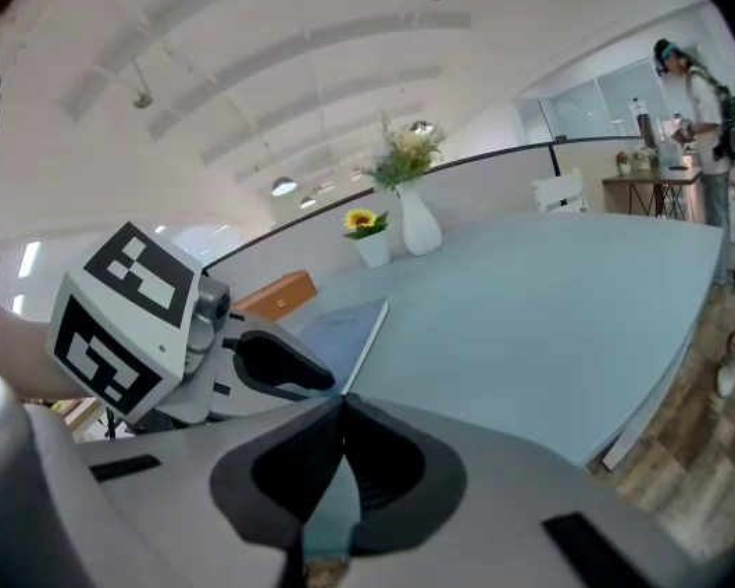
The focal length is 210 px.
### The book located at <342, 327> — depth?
Around 1.0 feet

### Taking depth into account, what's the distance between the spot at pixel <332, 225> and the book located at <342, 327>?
Around 1.9 feet

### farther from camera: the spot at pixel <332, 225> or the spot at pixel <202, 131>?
The spot at pixel <202, 131>

